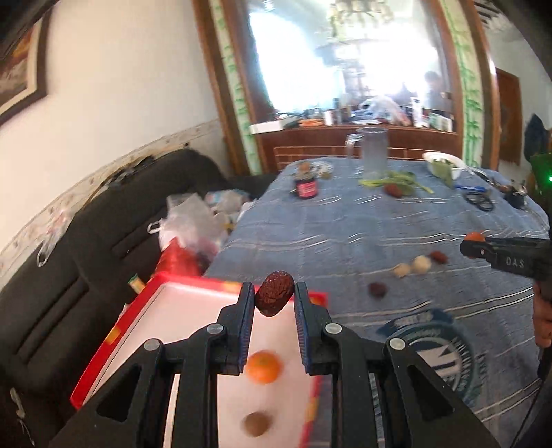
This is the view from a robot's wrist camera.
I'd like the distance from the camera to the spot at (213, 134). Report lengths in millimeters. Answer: The depth is 1571 mm.
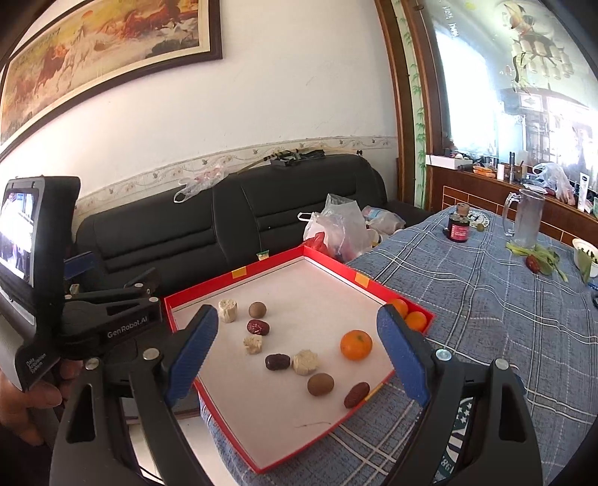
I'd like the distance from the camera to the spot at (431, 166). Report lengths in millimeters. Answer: The depth is 1161 mm.
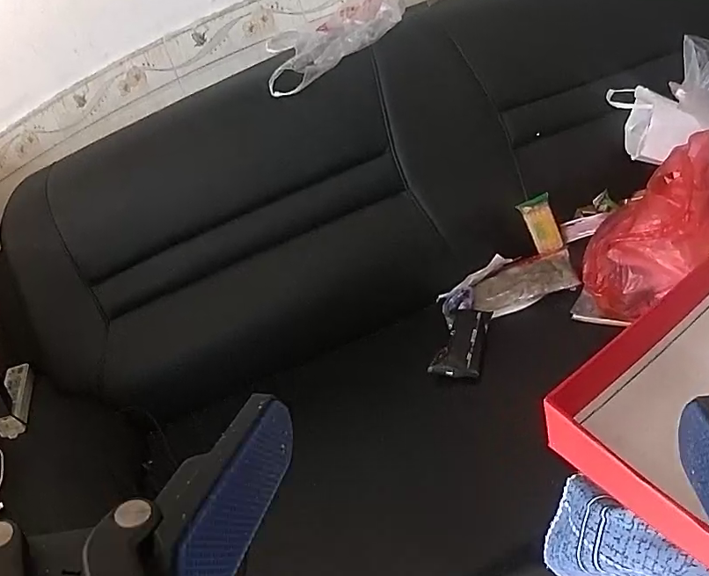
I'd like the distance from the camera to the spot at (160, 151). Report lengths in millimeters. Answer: The depth is 905 mm.
